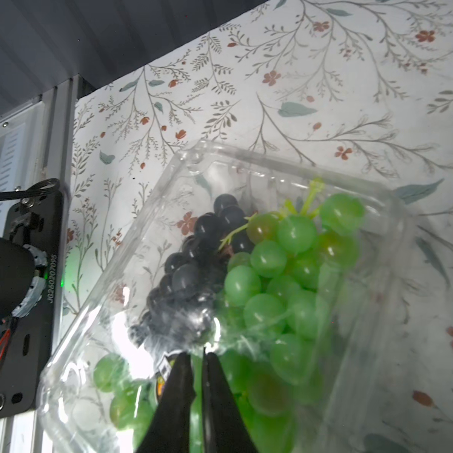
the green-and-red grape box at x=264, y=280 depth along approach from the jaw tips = 4 centimetres.
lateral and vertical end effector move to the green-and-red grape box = 3 centimetres right, then 1 centimetre up.
